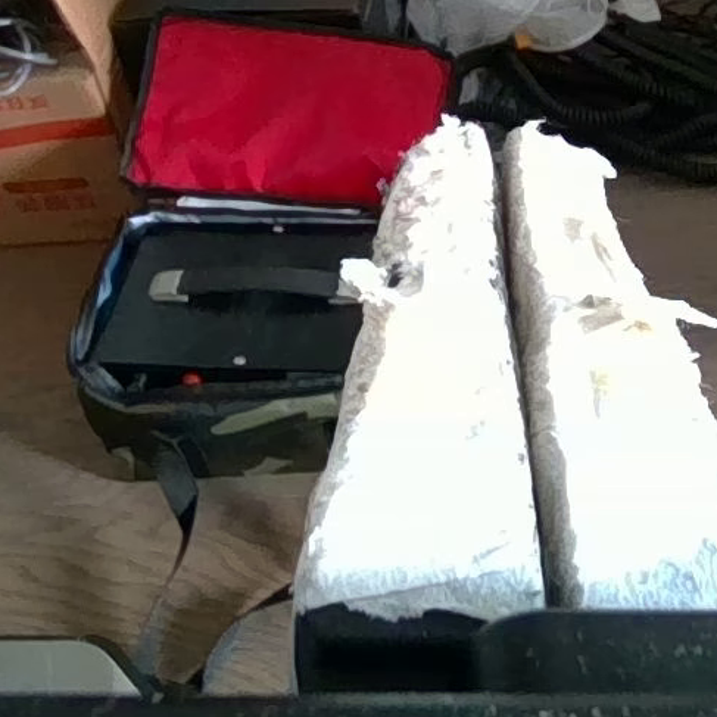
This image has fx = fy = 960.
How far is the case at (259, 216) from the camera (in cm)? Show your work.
Physical span ~ 41.8 cm
Edges: (192, 472), (309, 28)
Apparent span = sqrt((309 - 192)**2 + (472 - 28)**2) = 459 px
Distance from the camera = focal length * physical span / apparent span = 960 * 41.8 / 459 = 87.4 cm
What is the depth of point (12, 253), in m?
1.087
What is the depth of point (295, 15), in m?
0.926
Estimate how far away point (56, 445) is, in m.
0.900
